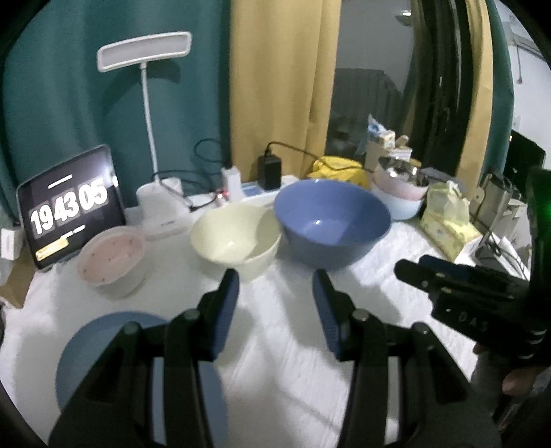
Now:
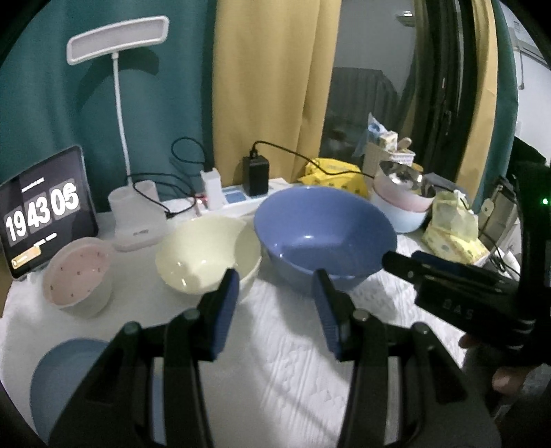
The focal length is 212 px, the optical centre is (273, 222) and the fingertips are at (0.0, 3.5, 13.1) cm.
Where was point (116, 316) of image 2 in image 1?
[147, 296]
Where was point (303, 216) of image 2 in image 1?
[314, 205]
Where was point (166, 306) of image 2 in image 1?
[194, 285]
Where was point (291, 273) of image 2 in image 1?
[307, 251]
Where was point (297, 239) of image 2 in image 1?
[310, 224]
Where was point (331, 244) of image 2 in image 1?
[338, 228]
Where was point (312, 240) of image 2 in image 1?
[322, 224]
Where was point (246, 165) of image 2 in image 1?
[261, 163]
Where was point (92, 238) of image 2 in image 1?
[124, 227]
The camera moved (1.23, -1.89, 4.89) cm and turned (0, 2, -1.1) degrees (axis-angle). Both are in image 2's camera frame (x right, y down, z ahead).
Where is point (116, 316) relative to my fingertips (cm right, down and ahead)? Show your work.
Match in image 1: (147, 296)
Lens distortion: too large to triangulate
Depth ≈ 18.8 cm
Right of the camera ≈ -19.5 cm
Down from the camera ≈ 11.6 cm
Offset = (right, down, depth) - fingertips = (-19.5, 11.6, 18.8) - (0.0, 3.5, 13.1) = (-19.5, 8.1, 5.7) cm
Between the fingers? no
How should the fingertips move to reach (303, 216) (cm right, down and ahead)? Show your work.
Match in image 1: (314, 205)
Lens distortion: too large to triangulate
Depth ≈ 29.6 cm
Right of the camera = (x - centre x) × depth / focal length = (303 - 273) × 29.6 / 212 = 4.2 cm
Down from the camera = (y - centre y) × depth / focal length = (216 - 222) × 29.6 / 212 = -0.8 cm
Offset = (right, down, depth) - fingertips = (4.2, -0.8, 29.6) - (0.0, 3.5, 13.1) = (4.2, -4.3, 16.5) cm
Between the fingers? no
